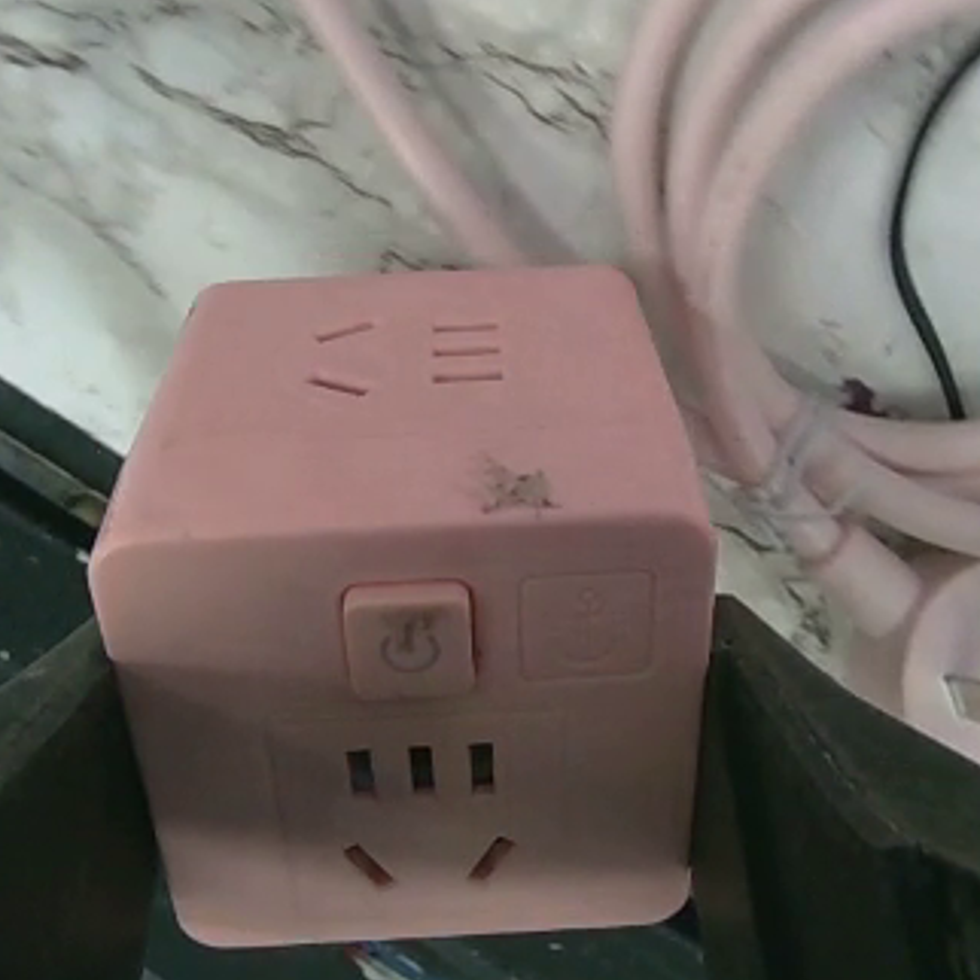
Please work out how wide the pink cube socket is. Measure in cm. Return JSON.
Answer: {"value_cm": 5.8}
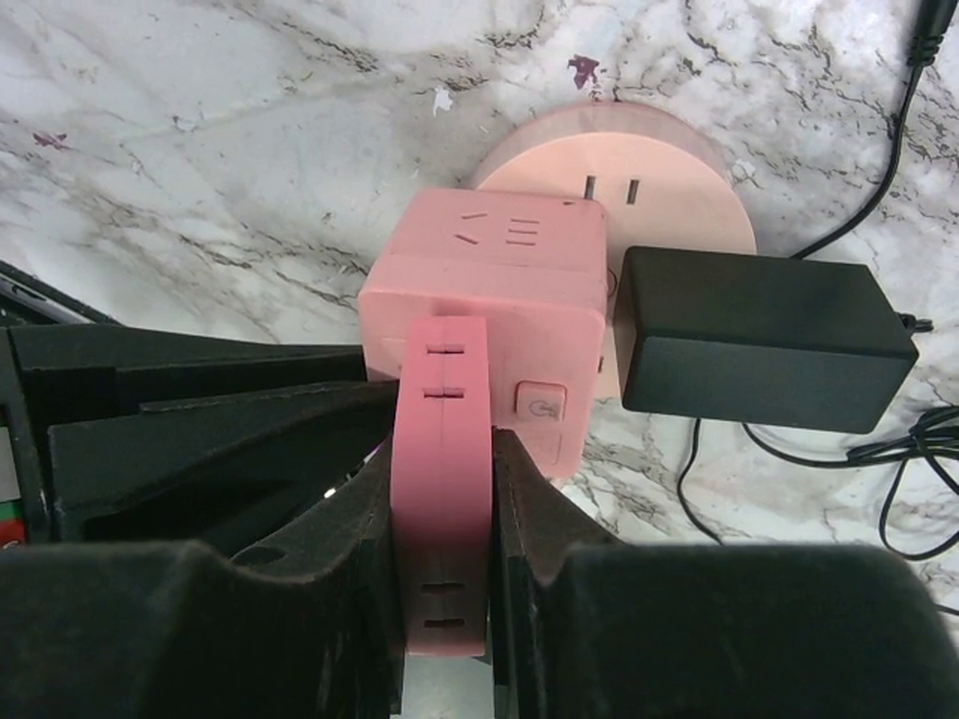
Please work out how wide the flat pink plug block is. Measure in cm. Return JSON.
Answer: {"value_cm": 1.8}
